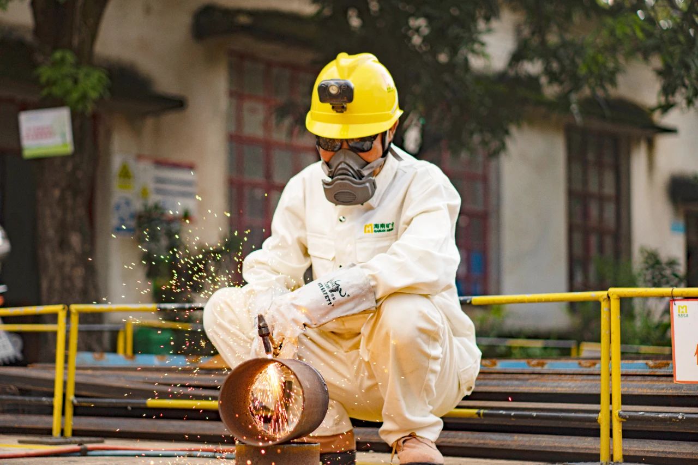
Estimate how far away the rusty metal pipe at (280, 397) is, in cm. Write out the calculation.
Opposite edges: (218, 401), (329, 401)
Actual size ≈ 37.3 cm
Size in the image = 329 − 218 = 111 px
Focal length ≈ 2130 px
Depth = focal length × actual size ÷ size in the image = 2130 × 37.3 ÷ 111 = 715.8 cm
